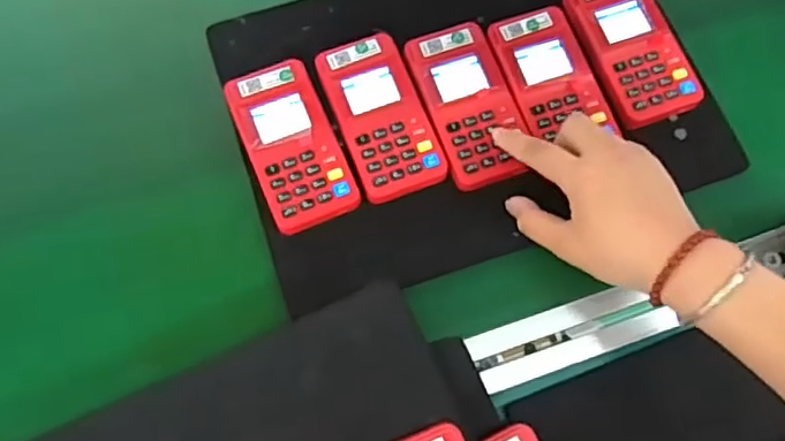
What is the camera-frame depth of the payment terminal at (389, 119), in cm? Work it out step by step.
Edge pixels: (351, 42), (412, 193)
Real size across the view ≈ 12.0 cm
Size in the image = sqrt((412 - 351)^2 + (193 - 42)^2) = 163 px
Focal length ≈ 670 px
Distance from the camera = focal length * real size / size in the image = 670 * 12.0 / 163 = 49.3 cm
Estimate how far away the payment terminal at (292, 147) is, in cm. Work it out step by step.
Edge pixels: (260, 70), (323, 223)
Real size across the view ≈ 12.0 cm
Size in the image = sqrt((323 - 260)^2 + (223 - 70)^2) = 165 px
Distance from the camera = focal length * real size / size in the image = 670 * 12.0 / 165 = 48.7 cm
